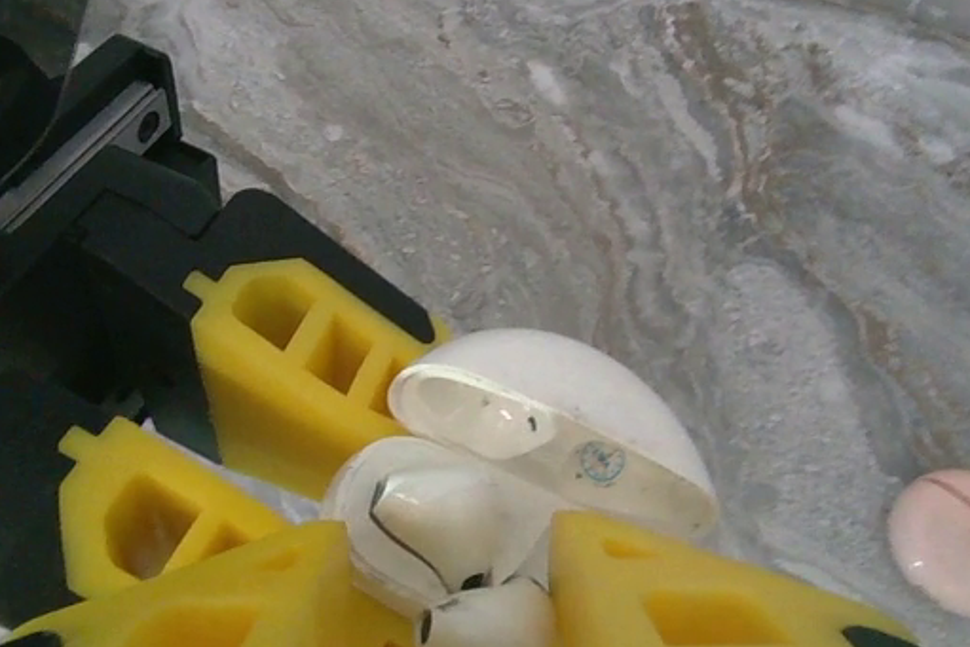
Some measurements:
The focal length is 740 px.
For a grab at the centre of this view, which way should the robot correct to get the pink disc, left or right? -> right
If the robot turned its wrist camera as little as possible so that the pink disc just slipped out of view, would it turn right or left? -> left
